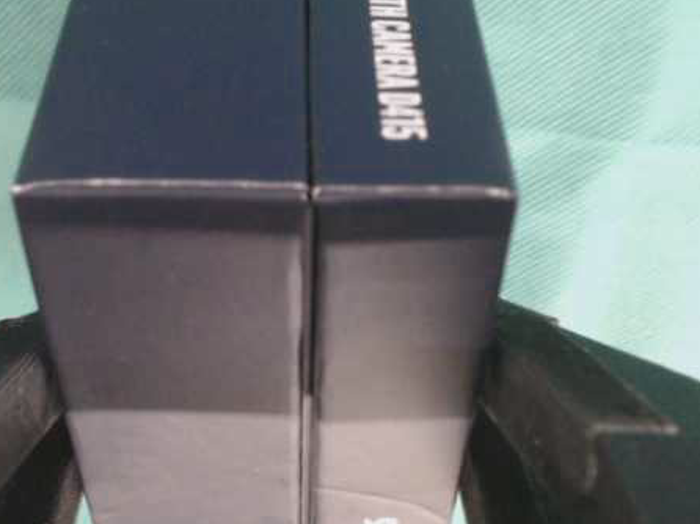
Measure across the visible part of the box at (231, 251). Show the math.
True span ≈ 4.8 cm
Edge pixels: (25, 251), (506, 251)
Span in pixels = 506 − 25 = 481 px
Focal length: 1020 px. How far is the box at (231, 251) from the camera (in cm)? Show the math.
Depth = focal length × true span ÷ span in pixels = 1020 × 4.8 ÷ 481 = 10.2 cm
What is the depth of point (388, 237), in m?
0.10
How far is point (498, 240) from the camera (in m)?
0.10
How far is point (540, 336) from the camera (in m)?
0.12
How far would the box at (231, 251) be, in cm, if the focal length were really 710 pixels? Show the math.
Depth = focal length × true span ÷ span in pixels = 710 × 4.8 ÷ 481 = 7.1 cm
